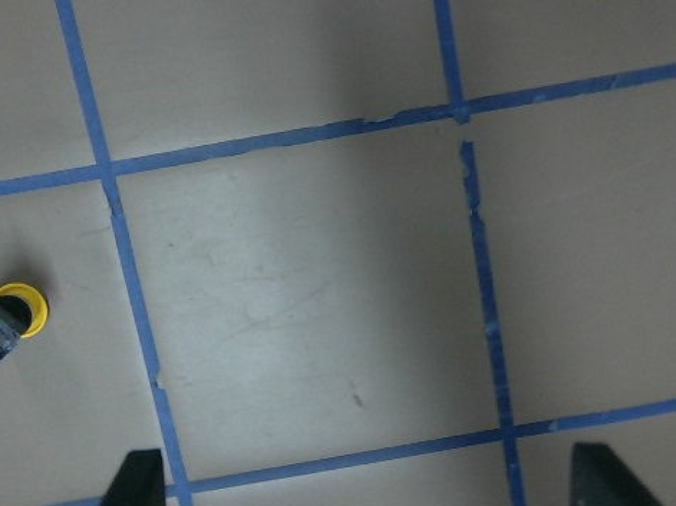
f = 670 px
From the viewpoint of this photo, the point at x=71, y=488 is 491 millimeters away.
The point at x=154, y=377 has a depth from the camera of 475 millimeters.
Judging by eye, the point at x=22, y=149 is 434 millimeters from the camera.
The point at x=333, y=73 sits 433 millimeters from the camera.
The point at x=26, y=2 is at a depth of 413 millimeters.
The estimated depth of the point at x=73, y=23 from the camera is 418 millimeters.
The point at x=449, y=33 is at a depth of 431 millimeters.
